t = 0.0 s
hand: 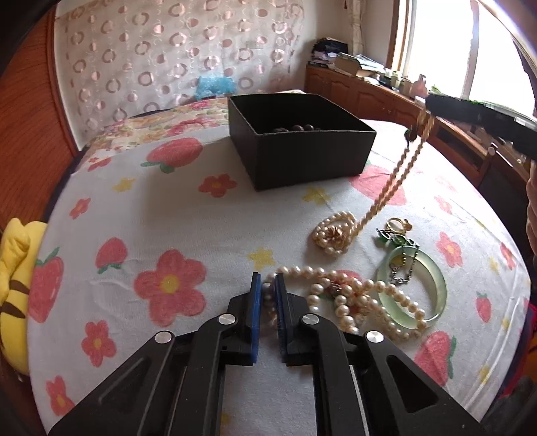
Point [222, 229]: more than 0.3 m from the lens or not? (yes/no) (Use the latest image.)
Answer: no
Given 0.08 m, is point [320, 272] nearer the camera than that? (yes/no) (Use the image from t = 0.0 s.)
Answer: no
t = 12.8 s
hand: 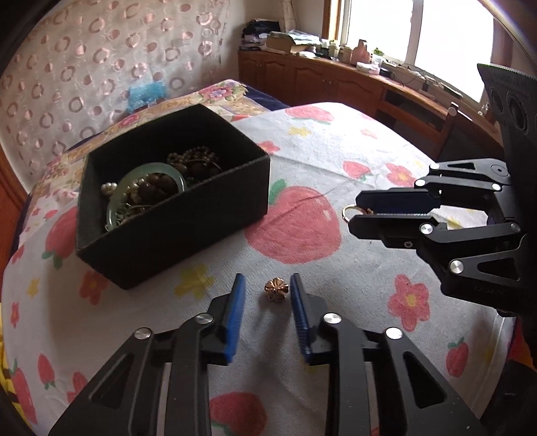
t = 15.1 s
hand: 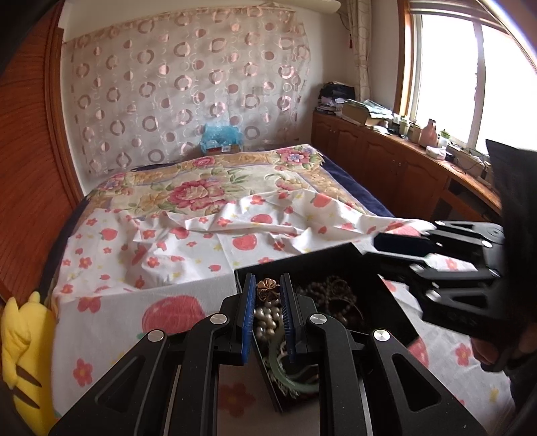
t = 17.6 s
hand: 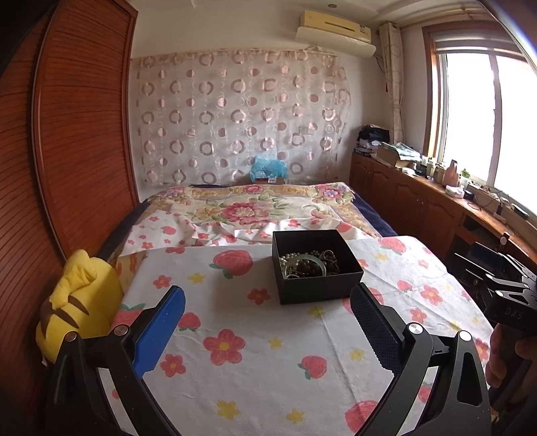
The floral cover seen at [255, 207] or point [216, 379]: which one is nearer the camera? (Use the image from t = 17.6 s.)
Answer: point [216, 379]
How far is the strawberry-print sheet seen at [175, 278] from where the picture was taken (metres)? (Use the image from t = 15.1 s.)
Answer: 0.463 m
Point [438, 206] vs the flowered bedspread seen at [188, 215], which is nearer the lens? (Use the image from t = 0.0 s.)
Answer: the flowered bedspread seen at [188, 215]
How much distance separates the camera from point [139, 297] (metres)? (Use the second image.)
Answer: 0.119 m
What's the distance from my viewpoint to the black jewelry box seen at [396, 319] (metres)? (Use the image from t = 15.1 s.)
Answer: 0.148 m
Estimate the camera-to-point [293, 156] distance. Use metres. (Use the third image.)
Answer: 1.236 m
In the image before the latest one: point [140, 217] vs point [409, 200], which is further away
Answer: point [409, 200]
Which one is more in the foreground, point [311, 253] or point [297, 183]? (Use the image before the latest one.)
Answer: point [311, 253]
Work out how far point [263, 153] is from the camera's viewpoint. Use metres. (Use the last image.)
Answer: 2.071 m
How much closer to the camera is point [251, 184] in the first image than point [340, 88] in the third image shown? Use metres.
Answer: 1.399 m
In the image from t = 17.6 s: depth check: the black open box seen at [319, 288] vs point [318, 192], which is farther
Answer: point [318, 192]
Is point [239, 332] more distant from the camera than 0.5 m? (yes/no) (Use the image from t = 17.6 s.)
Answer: no
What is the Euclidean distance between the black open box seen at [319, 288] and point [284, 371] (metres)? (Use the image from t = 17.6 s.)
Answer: 0.131 m
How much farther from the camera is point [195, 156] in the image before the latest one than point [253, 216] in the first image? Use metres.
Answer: 1.622 m
